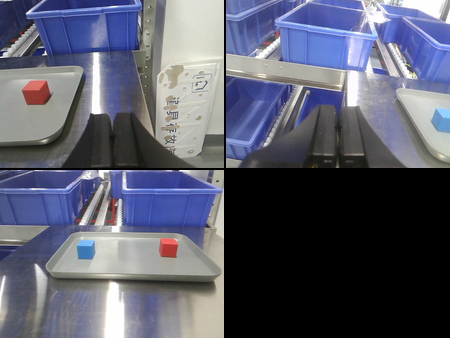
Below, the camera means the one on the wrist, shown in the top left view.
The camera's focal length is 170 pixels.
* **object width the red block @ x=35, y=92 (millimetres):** 53
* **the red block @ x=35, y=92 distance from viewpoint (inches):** 13.1
